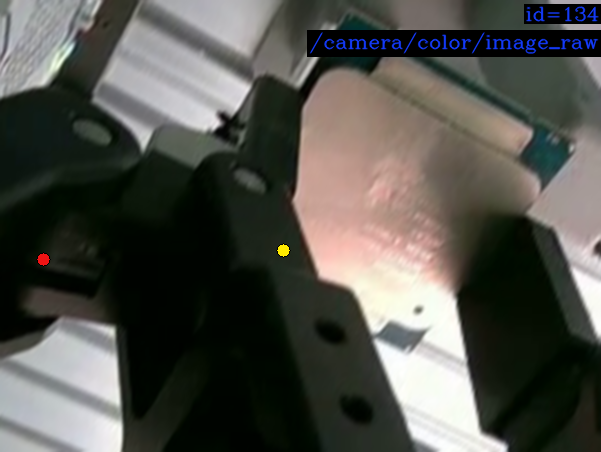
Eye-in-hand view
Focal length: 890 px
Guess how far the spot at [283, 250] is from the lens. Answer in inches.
3.9 inches.
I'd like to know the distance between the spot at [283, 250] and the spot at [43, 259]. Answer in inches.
1.1 inches.
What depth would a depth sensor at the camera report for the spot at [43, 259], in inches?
4.1 inches.
